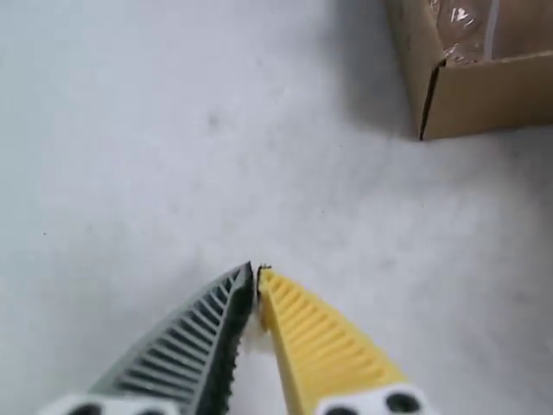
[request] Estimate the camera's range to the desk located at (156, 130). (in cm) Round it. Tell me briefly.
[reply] Measured from the camera, the desk located at (156, 130) is 23 cm away.
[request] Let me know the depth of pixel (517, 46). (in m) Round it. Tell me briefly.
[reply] Along the camera's viewing axis, pixel (517, 46) is 0.18 m out.
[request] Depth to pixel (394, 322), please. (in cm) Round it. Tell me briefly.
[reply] The camera is separated from pixel (394, 322) by 16 cm.
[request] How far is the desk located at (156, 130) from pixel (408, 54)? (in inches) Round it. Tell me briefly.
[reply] The straight-line distance between the desk located at (156, 130) and pixel (408, 54) is 6 in.
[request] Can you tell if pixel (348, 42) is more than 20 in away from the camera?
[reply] nope
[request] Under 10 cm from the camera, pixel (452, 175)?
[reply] nope
